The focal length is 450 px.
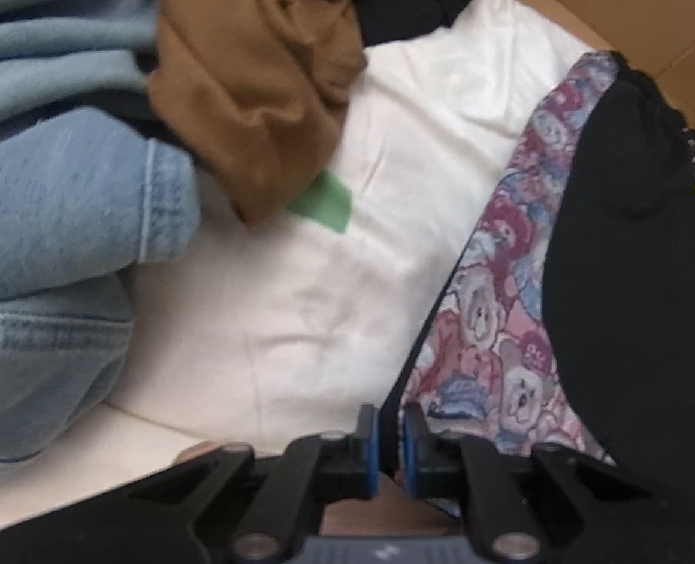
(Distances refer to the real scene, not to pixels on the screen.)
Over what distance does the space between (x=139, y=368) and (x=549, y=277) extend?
226mm

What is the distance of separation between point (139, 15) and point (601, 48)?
56.1 centimetres

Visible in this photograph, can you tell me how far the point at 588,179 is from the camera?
28.8cm

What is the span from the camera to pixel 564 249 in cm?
26.1

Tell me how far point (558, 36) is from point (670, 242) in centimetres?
23.8

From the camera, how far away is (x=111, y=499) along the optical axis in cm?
6.6

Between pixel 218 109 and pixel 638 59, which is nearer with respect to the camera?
pixel 218 109

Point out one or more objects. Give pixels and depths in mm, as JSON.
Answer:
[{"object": "brown garment", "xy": [247, 68], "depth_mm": 152}, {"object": "cream sheet", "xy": [295, 307], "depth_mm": 207}, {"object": "cardboard box", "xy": [691, 9], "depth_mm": 367}]

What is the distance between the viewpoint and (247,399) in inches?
7.43

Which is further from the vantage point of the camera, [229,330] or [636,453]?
[636,453]

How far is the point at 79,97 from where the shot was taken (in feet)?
0.43

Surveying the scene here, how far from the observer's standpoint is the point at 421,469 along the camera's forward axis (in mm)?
93

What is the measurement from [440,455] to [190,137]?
0.12m

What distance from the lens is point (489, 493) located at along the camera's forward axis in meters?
0.07

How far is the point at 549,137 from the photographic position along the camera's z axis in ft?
0.92

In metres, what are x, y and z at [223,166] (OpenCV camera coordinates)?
(-0.044, -0.040, 0.150)

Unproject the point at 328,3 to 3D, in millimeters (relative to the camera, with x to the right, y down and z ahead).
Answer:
(-15, -159, 221)

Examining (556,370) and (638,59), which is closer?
(556,370)
